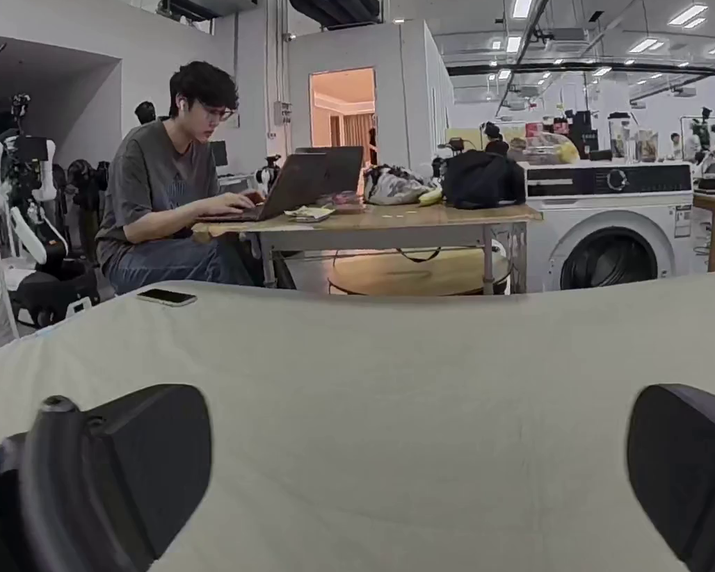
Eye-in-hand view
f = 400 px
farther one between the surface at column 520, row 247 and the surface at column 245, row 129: the surface at column 245, row 129
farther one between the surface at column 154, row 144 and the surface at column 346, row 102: the surface at column 346, row 102
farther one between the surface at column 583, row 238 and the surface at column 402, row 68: the surface at column 402, row 68
